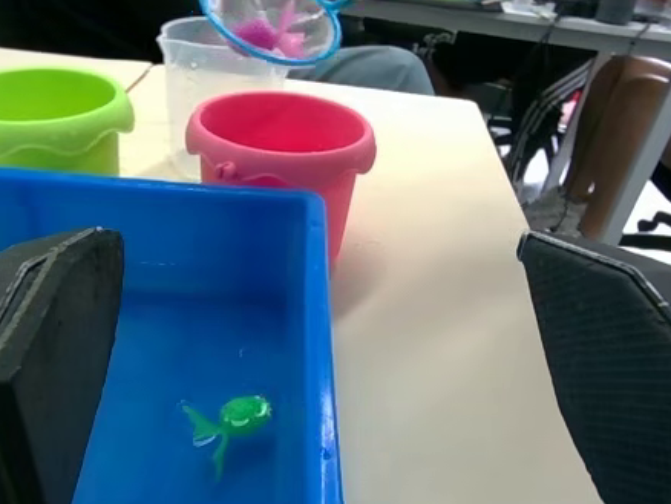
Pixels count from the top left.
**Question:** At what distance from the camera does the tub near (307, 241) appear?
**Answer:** approx. 26.3 centimeters

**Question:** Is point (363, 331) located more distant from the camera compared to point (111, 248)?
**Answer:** yep

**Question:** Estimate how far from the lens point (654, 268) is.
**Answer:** approx. 7.6 centimeters

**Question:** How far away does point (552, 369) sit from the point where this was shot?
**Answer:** approx. 9.3 centimeters

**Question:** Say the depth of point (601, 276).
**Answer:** approx. 7.9 centimeters

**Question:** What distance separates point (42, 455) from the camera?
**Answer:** approx. 6.1 centimeters

